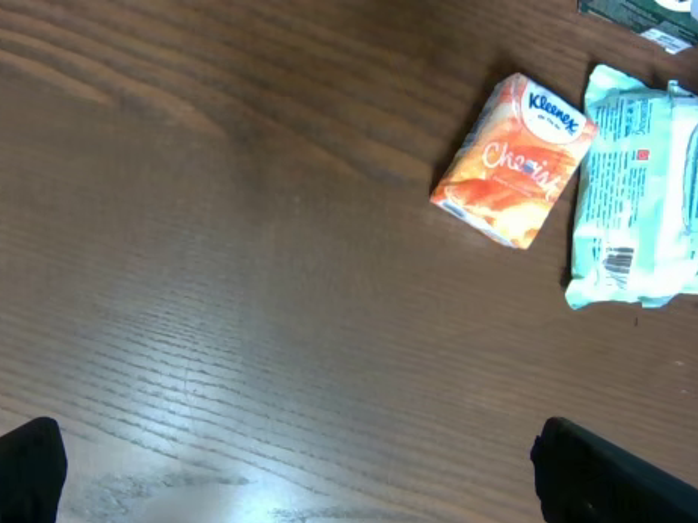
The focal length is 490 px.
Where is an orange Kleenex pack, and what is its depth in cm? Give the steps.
Location: (500, 186)
Endpoints: (476, 226), (555, 96)
Size in pixels = sqrt((555 - 476)^2 + (226 - 96)^2) = 152 px
Physical size ≈ 7.4 cm
Depth = focal length * physical size / size in pixels = 490 * 7.4 / 152 = 23.9 cm
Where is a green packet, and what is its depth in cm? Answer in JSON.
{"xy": [651, 219], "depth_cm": 24.2}
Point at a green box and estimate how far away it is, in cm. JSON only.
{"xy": [676, 23], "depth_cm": 24.8}
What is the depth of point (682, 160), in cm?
24.0
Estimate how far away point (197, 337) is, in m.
0.268
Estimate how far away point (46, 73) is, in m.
0.249
